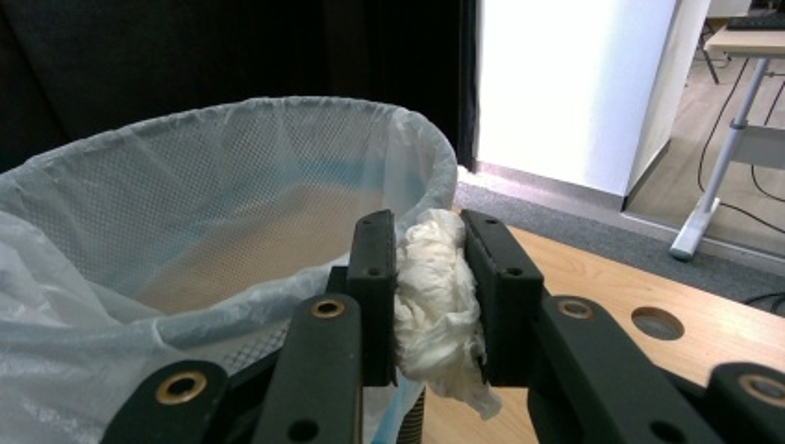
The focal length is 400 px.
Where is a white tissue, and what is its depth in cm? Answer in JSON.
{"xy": [437, 308], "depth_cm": 8.3}
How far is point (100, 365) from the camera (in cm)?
11.1
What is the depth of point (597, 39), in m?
1.47
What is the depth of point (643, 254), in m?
1.52
